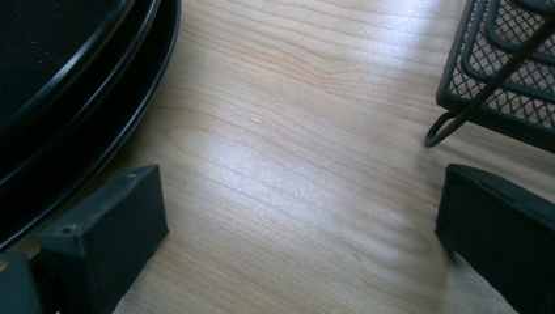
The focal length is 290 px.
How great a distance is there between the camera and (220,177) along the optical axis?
105 millimetres

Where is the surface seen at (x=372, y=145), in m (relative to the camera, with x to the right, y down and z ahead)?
(0.037, -0.004, 0.110)

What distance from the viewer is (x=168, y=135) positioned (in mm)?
113

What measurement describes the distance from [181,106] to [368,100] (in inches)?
3.11

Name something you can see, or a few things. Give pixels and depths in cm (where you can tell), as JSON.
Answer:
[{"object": "basket", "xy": [511, 79]}, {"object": "plate", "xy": [79, 98], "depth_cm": 8.0}]

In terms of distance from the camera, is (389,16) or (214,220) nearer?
(214,220)

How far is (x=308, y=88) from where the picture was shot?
12.3 centimetres

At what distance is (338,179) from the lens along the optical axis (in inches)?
4.09

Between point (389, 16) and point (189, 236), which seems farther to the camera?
point (389, 16)

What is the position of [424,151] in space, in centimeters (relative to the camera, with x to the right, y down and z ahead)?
(5.7, -0.2, 10.8)

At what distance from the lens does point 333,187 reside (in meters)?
0.102

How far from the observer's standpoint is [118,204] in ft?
0.213

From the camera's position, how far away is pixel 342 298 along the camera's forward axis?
0.086 meters

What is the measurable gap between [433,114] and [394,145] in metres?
0.024

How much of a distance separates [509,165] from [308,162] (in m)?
0.075

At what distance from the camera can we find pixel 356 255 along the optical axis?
0.301 feet

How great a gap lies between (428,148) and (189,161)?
9.2 centimetres

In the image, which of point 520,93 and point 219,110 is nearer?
point 520,93
